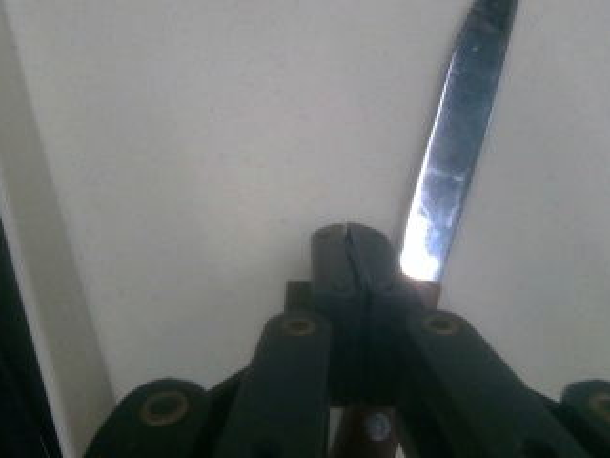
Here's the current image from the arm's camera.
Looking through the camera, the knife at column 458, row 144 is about 12.4 cm away.
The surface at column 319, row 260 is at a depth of 8.6 cm.
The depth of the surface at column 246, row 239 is 12.1 cm.
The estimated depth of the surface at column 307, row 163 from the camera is 12.4 cm.
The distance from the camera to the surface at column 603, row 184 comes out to 12.4 cm.
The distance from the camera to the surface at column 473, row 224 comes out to 12.2 cm.
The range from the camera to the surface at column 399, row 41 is 12.9 cm.
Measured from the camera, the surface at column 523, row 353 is 11.8 cm away.
